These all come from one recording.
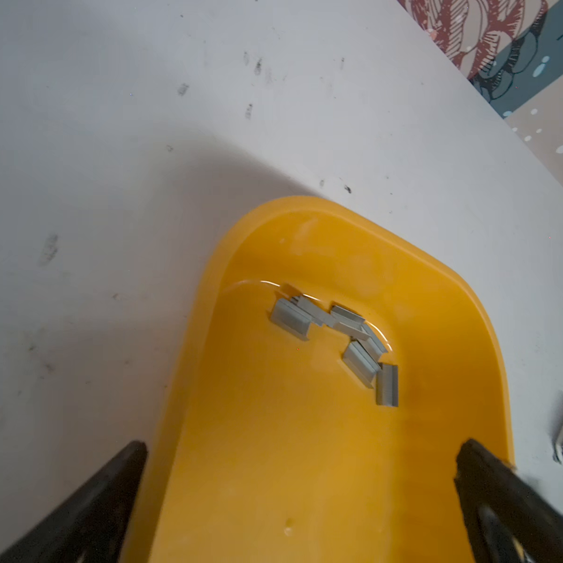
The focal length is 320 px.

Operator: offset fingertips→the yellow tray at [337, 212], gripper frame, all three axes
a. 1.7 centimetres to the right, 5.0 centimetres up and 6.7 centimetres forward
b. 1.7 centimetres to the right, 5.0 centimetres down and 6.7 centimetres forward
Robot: a.
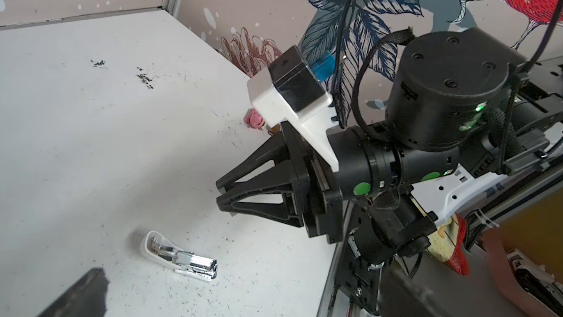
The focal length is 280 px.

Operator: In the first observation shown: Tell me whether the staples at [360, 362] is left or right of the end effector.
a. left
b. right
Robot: b.
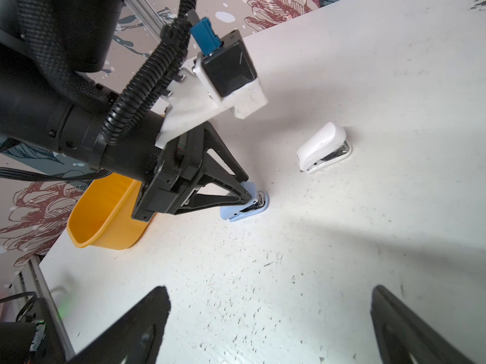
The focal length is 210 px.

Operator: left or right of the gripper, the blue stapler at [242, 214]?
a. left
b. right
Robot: a.
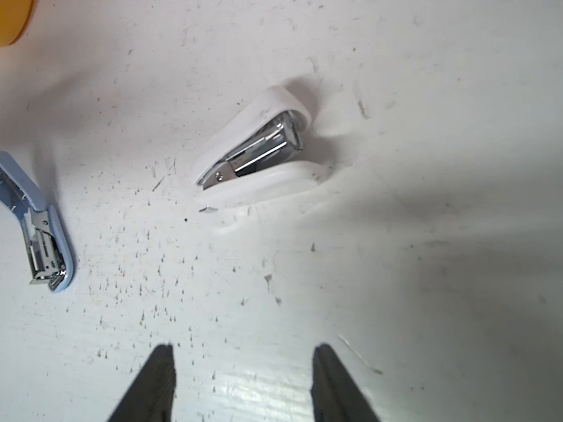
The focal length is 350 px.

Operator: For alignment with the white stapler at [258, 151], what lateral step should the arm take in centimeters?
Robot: 0.9 centimetres to the right
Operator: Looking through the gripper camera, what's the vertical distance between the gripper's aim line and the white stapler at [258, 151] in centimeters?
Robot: 1.9 centimetres up
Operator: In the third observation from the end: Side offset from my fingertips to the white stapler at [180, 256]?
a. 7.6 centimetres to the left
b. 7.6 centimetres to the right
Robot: a.
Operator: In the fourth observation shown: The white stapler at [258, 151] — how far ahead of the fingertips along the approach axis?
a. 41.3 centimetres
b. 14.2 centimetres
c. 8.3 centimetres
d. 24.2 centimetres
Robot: c.
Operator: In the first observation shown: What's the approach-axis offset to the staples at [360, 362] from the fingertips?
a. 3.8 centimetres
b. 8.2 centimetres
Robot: b.
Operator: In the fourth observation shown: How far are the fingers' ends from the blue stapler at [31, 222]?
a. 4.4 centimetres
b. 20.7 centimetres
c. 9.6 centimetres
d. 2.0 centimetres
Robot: b.
